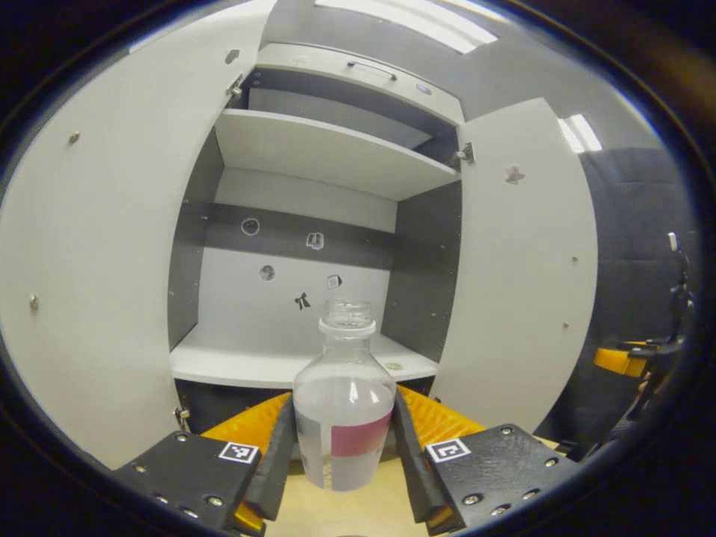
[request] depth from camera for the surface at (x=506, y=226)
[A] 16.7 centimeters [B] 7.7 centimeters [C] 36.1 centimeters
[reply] C
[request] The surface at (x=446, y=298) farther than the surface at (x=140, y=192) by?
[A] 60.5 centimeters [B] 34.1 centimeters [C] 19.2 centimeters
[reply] B
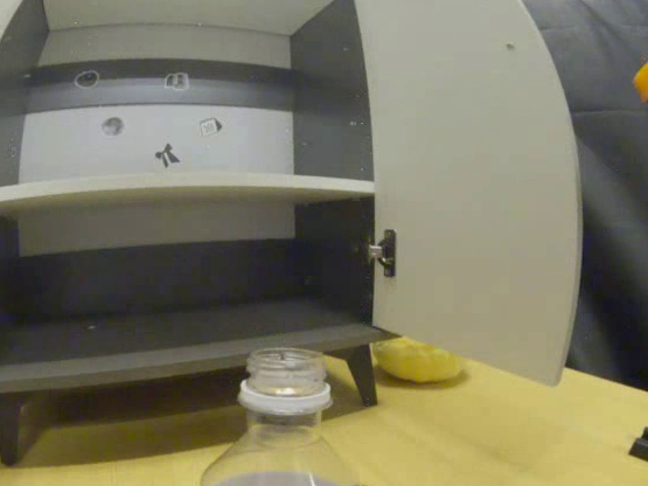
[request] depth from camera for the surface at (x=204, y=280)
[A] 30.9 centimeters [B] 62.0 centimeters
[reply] B
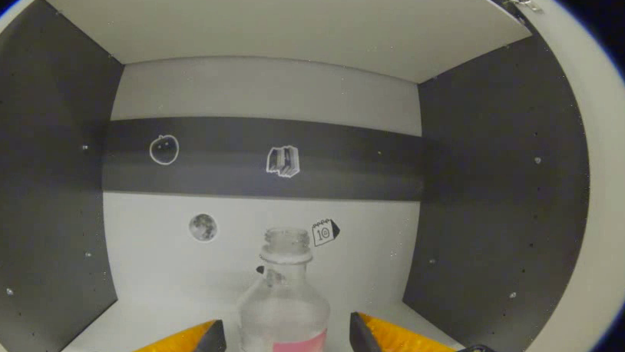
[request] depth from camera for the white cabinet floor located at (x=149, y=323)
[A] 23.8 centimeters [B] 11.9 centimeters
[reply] A
